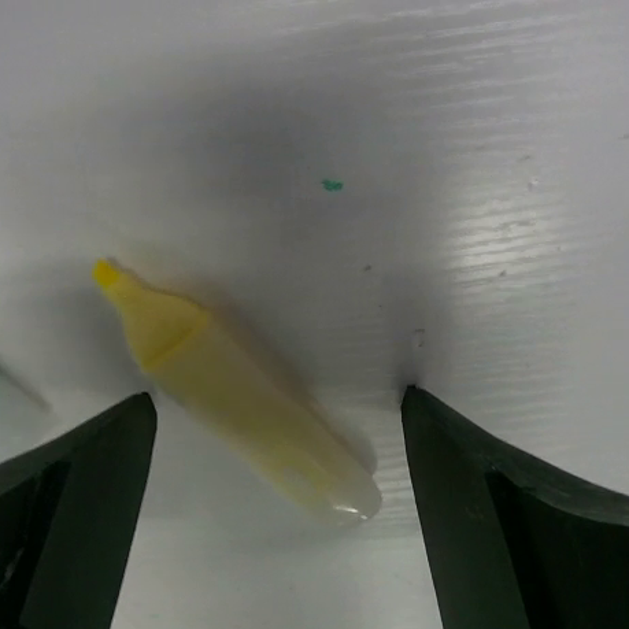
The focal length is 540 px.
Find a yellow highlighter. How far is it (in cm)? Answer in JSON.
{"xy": [195, 359], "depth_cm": 13.6}
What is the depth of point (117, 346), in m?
0.145
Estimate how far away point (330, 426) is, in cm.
15.8
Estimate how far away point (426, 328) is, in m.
0.141
